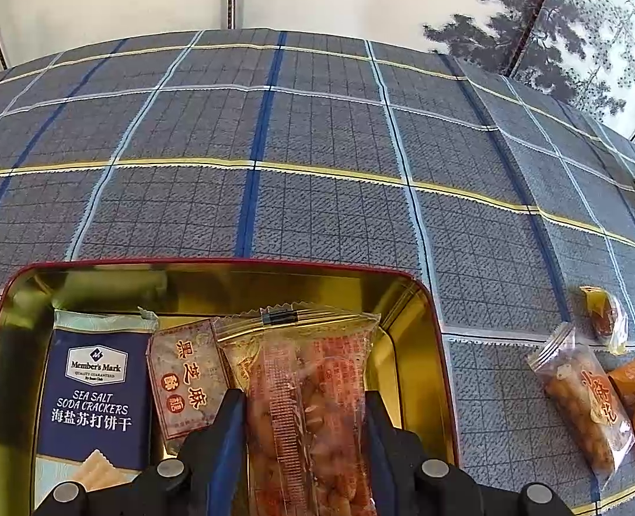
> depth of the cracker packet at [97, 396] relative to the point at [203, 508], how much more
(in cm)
6.1
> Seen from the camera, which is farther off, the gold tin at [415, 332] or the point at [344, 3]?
point at [344, 3]
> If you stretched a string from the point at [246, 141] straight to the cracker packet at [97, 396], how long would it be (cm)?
19.2
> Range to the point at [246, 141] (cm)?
24.6
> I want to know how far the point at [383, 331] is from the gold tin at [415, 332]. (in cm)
2.9
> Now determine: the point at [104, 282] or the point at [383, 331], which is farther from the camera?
point at [383, 331]
